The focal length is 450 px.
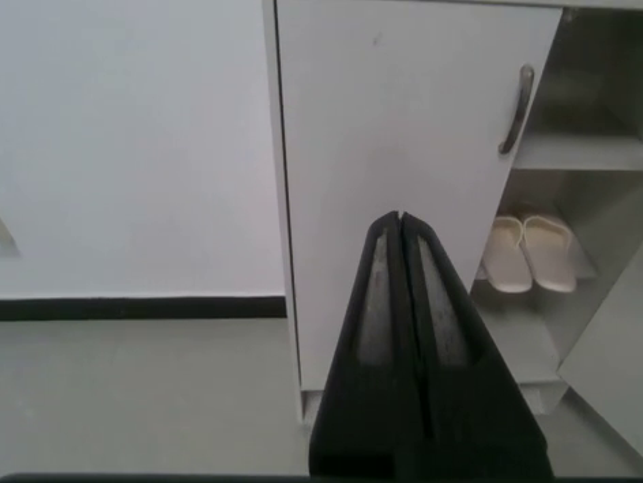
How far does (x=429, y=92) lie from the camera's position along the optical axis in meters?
0.38

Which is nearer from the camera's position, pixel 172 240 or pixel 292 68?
pixel 292 68

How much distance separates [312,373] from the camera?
2.249ft

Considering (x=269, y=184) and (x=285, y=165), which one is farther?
(x=269, y=184)

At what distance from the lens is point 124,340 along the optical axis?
38.51 inches

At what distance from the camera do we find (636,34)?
0.57m

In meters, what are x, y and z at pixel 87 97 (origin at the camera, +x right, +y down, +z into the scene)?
(-0.335, -0.208, 0.681)

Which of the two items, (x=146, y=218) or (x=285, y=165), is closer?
(x=285, y=165)

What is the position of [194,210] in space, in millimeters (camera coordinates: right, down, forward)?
(-223, -54, 819)

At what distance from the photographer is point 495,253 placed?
0.67 metres

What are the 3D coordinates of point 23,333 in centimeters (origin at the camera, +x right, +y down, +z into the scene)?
(-62.4, 19.4, 99.8)

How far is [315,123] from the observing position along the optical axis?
40.0 centimetres

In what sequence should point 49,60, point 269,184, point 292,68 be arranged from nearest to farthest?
point 292,68 → point 49,60 → point 269,184

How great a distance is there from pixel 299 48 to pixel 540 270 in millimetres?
488

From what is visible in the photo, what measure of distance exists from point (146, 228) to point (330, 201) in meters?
0.51

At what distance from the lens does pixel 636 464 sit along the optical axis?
0.77 metres

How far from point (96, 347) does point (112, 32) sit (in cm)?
63.7

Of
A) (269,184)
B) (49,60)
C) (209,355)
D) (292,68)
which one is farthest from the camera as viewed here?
(209,355)

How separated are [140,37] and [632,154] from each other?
2.176 ft

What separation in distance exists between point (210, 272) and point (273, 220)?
19.3cm

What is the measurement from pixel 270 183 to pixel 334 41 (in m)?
0.44

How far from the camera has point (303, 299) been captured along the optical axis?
56.4 centimetres

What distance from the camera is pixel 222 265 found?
0.91 meters
